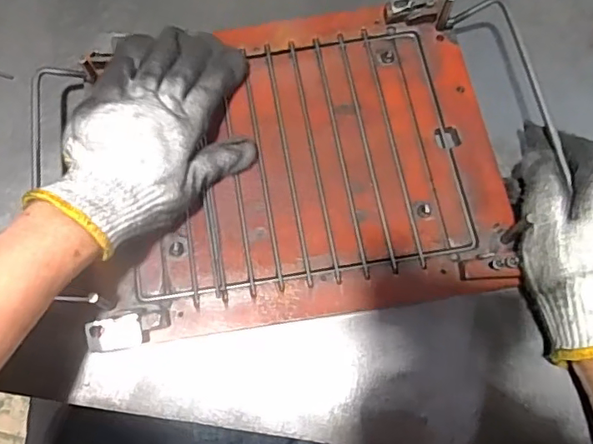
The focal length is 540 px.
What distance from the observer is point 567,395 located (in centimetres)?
37.3

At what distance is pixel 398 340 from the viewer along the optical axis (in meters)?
0.383

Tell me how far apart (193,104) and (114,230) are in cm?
11.1

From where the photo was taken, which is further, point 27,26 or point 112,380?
point 27,26

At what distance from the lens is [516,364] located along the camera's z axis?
14.87 inches

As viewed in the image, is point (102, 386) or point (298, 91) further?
point (298, 91)

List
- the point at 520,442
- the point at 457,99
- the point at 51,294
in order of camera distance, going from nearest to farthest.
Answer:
the point at 51,294 < the point at 520,442 < the point at 457,99

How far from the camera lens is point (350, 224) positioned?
394 mm

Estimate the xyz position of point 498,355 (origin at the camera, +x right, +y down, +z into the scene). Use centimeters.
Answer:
(13.7, 9.1, 38.0)

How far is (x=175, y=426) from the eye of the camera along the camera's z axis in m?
0.584

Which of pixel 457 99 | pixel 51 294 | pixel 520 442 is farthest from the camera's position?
pixel 457 99

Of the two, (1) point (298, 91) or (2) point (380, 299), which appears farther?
(1) point (298, 91)

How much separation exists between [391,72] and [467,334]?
0.676 feet

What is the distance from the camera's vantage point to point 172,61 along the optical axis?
398mm

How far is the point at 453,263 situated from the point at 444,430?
0.111m

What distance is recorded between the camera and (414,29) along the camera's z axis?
1.445 feet

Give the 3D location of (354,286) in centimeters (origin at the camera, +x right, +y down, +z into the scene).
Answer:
(4.0, 4.5, 38.1)

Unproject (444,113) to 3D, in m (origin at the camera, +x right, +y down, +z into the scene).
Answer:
(0.113, -0.084, 0.420)

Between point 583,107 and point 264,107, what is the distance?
0.256 metres

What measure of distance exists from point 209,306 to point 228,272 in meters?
0.027

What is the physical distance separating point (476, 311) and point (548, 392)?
67 millimetres

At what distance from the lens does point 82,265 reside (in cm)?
31.0

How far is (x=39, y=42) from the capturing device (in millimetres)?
447
